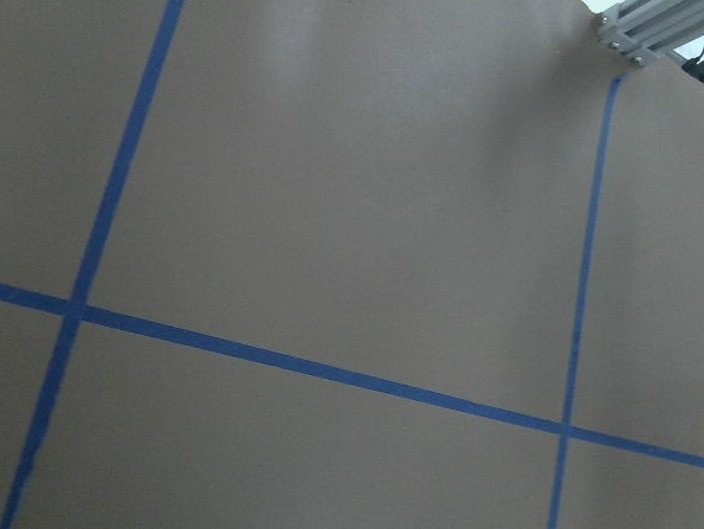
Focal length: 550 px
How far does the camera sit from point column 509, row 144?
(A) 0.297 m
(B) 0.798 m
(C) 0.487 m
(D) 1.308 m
C
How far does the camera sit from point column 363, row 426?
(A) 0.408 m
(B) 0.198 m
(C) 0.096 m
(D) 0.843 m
A
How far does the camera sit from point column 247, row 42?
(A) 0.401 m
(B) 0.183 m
A
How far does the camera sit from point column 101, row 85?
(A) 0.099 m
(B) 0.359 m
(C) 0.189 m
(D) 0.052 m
B
